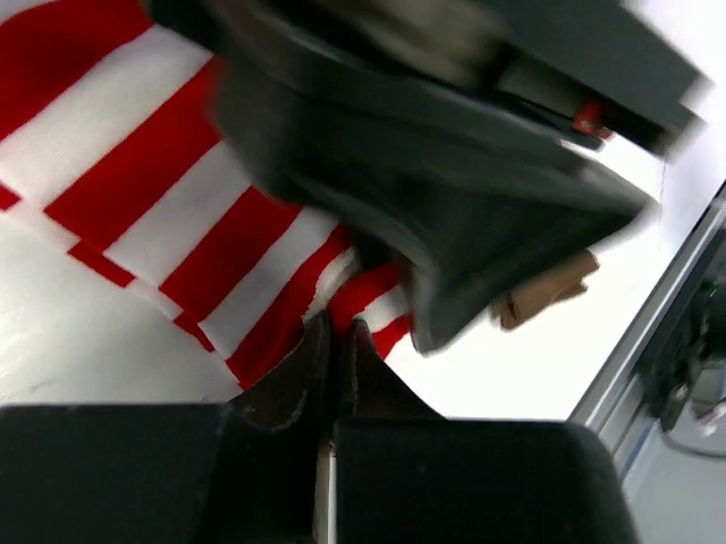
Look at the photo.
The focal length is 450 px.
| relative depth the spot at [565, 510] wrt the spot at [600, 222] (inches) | -3 |
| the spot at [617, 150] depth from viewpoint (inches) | 11 |
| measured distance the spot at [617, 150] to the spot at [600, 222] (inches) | 9 |
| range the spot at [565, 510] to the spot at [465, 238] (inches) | 3 |
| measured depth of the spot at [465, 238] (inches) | 4 |
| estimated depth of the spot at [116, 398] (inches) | 5 |
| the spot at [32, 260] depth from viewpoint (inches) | 4 |
